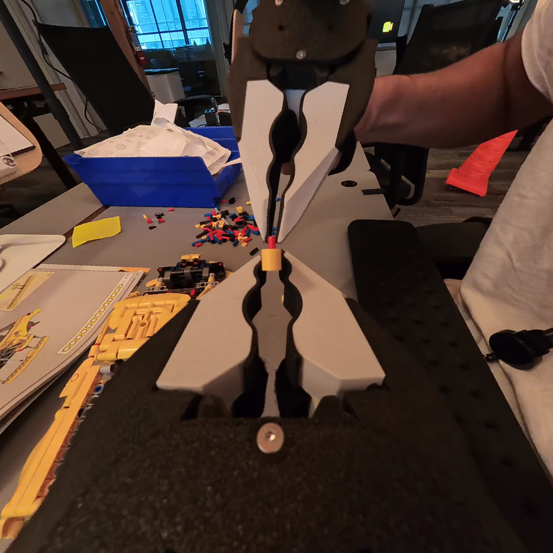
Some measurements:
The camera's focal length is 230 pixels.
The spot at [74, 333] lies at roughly 11in from the camera.
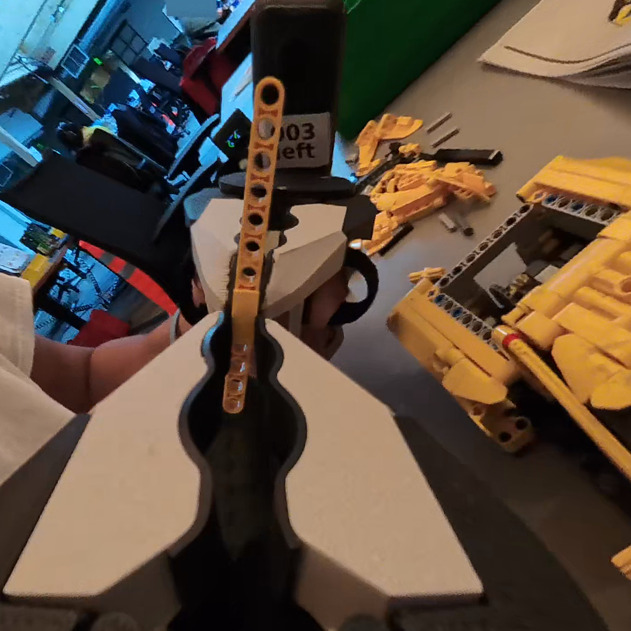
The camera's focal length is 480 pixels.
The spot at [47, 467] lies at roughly 3in from the camera.
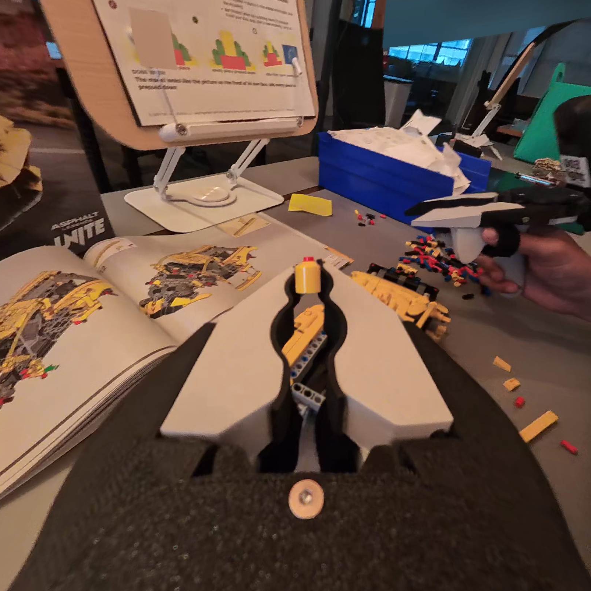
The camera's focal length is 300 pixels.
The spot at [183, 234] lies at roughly 16in from the camera.
